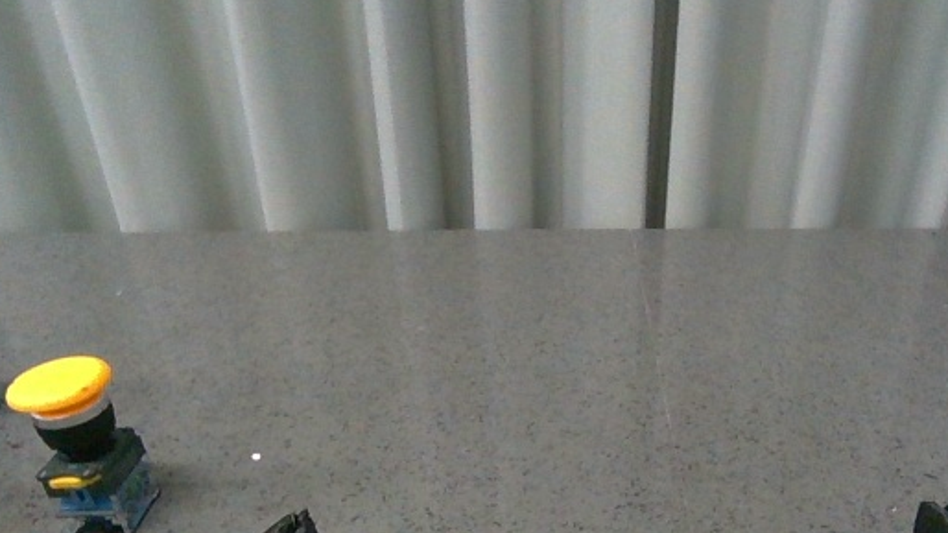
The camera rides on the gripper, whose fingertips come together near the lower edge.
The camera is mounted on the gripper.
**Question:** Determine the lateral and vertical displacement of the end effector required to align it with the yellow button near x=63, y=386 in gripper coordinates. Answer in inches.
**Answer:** left by 8.0 in, then down by 3.5 in

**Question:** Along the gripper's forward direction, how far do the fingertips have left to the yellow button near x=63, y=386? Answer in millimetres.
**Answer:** around 182 mm

